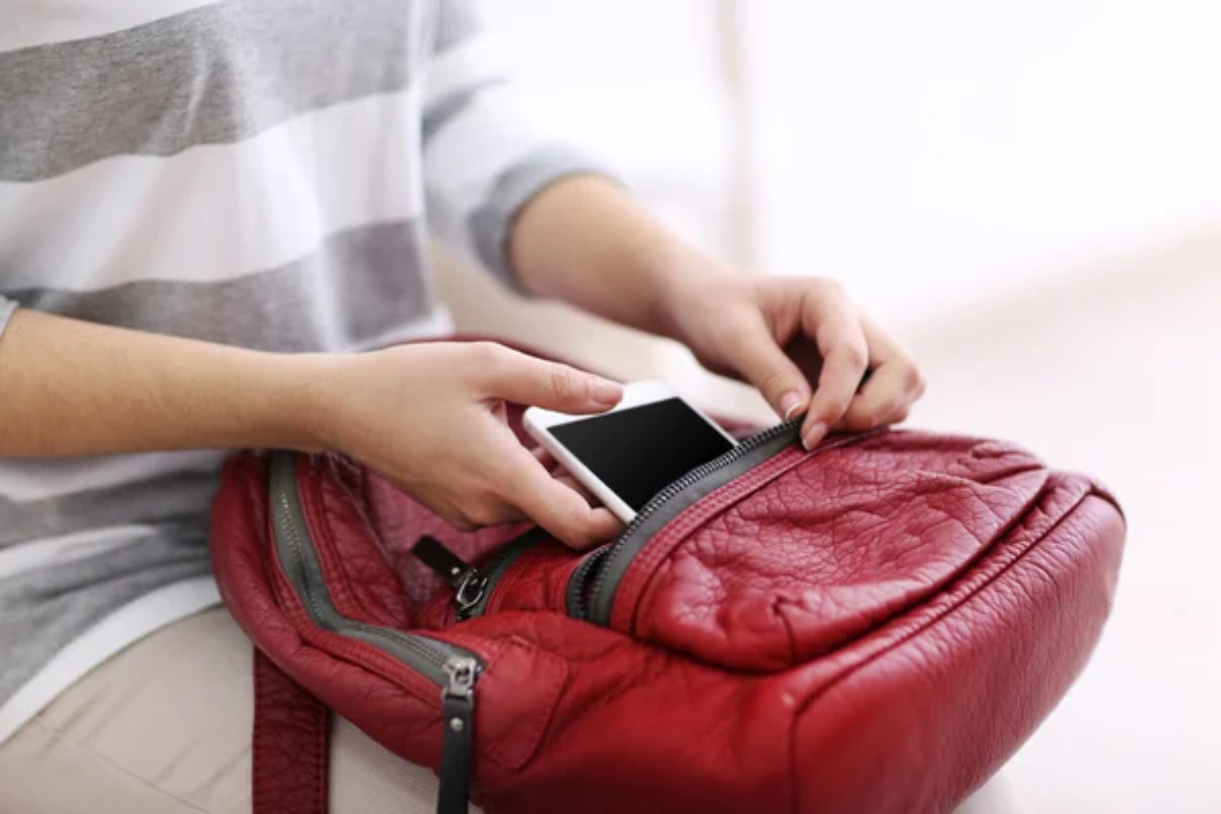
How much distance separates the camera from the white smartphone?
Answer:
36.8 inches
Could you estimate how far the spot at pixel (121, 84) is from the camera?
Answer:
37.1 inches
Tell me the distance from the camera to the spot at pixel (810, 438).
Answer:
36.7 inches
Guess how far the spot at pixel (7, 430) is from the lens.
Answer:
36.2 inches
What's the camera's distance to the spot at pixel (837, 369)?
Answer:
37.7 inches
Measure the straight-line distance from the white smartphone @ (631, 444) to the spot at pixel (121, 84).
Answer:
12.5 inches
